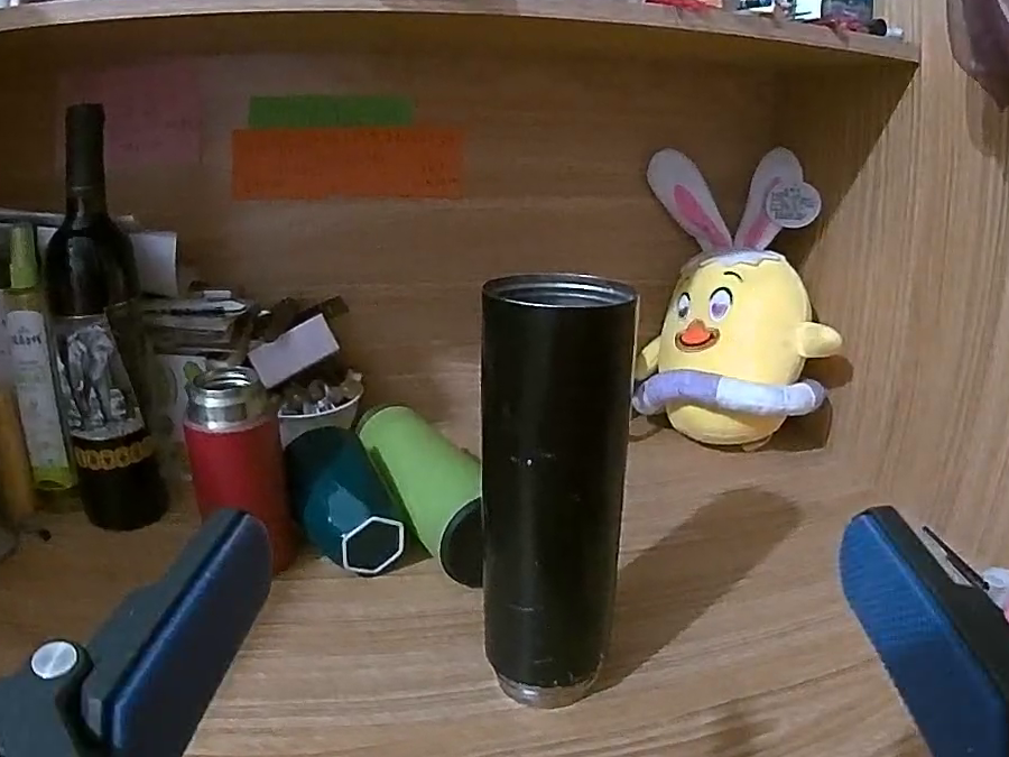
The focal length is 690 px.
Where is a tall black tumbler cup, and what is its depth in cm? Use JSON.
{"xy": [559, 339], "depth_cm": 25.5}
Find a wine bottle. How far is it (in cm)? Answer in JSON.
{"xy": [93, 294], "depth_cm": 37.2}
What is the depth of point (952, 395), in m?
0.455
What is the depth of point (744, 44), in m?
0.462
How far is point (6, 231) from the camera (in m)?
0.379
